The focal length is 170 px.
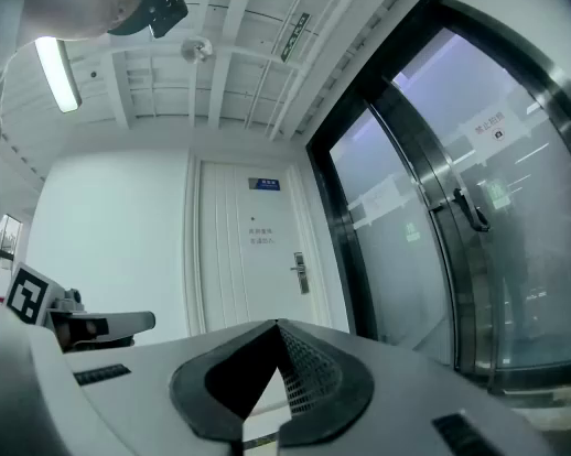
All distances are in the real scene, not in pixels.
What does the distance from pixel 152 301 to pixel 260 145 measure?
62.58 inches

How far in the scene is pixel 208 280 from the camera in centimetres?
100.8

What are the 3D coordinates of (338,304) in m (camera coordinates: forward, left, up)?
(1.292, -0.456, -0.641)

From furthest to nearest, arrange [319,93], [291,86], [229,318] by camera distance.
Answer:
[319,93], [291,86], [229,318]

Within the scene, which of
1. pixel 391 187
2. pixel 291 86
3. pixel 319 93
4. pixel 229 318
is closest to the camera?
pixel 229 318

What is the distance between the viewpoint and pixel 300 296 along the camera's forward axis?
4.034 feet

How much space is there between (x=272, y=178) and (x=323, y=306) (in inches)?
46.89

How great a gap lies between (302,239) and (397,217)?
746mm

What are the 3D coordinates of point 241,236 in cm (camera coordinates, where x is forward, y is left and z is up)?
(120.9, 32.3, -6.0)

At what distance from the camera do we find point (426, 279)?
33.67 inches

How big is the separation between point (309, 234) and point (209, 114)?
55.81 inches

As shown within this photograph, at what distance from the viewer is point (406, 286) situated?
978mm

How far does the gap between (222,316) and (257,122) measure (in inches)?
74.31

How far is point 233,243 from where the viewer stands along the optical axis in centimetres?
116.2

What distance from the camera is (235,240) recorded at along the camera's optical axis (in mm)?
1179

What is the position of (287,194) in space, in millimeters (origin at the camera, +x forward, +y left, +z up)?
(1519, -16, 310)

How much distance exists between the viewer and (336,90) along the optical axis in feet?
4.327

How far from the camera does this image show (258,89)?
1.281 m

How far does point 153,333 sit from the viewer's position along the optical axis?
2.349ft

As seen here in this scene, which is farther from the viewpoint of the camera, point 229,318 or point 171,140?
point 171,140

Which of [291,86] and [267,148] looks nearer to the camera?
[291,86]

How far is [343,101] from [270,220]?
1.269 meters

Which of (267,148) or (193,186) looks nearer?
(193,186)
